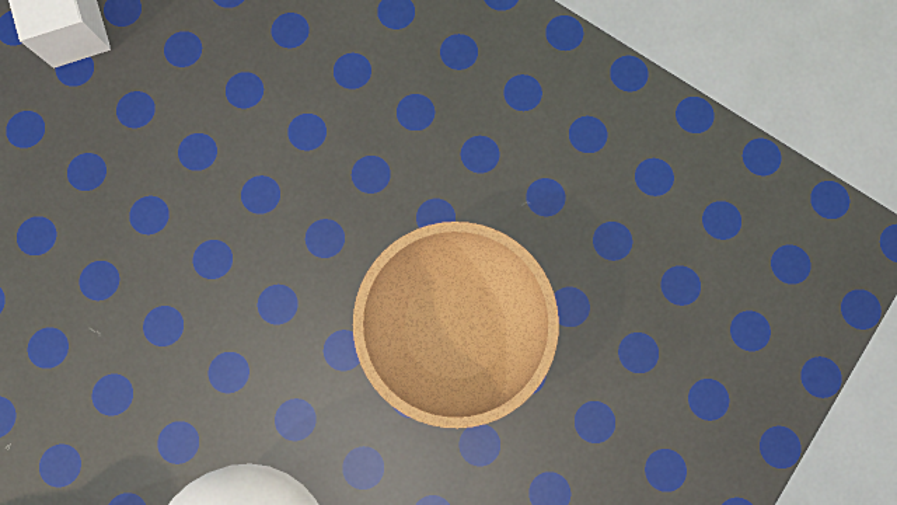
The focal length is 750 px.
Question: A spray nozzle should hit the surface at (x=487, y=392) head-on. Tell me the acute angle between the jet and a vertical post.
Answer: 47 deg

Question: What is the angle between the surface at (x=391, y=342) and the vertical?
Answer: 50 deg

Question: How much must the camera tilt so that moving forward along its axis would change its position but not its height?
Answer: 80 deg

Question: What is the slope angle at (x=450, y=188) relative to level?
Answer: 0 deg

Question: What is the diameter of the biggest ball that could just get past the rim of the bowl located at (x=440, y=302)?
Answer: 2.9 inches

